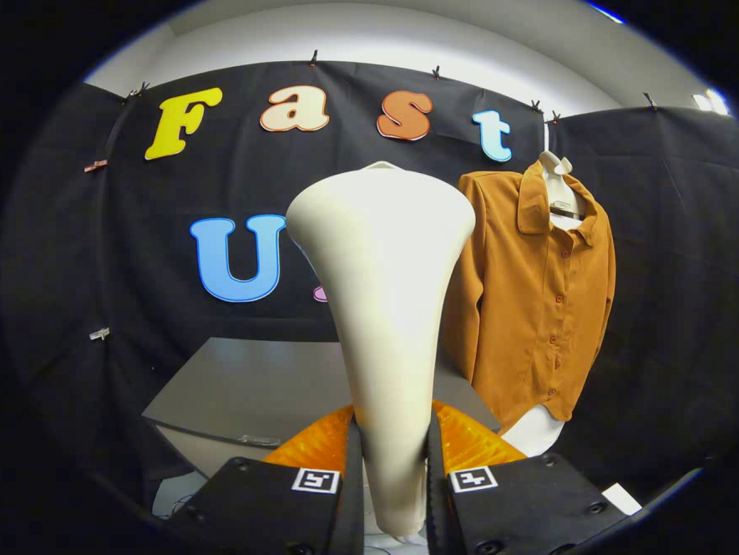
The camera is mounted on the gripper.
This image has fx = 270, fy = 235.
Of the two, the rust-orange buttoned shirt at 536,295 and the cream garment steamer at 384,291, which is closest to the camera? Use a full sentence. Answer: From the camera's viewpoint, the closer of the rust-orange buttoned shirt at 536,295 and the cream garment steamer at 384,291 is the cream garment steamer.
Tell me: the grey tabletop at 248,387 or the white rounded form at 536,431, which is nearer the camera? Use a full sentence. Answer: When the grey tabletop at 248,387 and the white rounded form at 536,431 are compared by distance to the camera, the closer is the grey tabletop.
Give an estimate of the distance between the grey tabletop at 248,387 and the cream garment steamer at 384,291. Give it in mm. Use a full sentence. Answer: Taking depth into account, the grey tabletop at 248,387 and the cream garment steamer at 384,291 are 421mm apart.
From the rust-orange buttoned shirt at 536,295, how far is the point at 230,204, in mm? Use a full sentence. Answer: The direct distance between the rust-orange buttoned shirt at 536,295 and the point at 230,204 works out to 893mm.
Need depth of the point at 265,302 from the camera. Give it in mm. Use a full sentence. Answer: Looking through the camera, the point at 265,302 is about 879mm away.
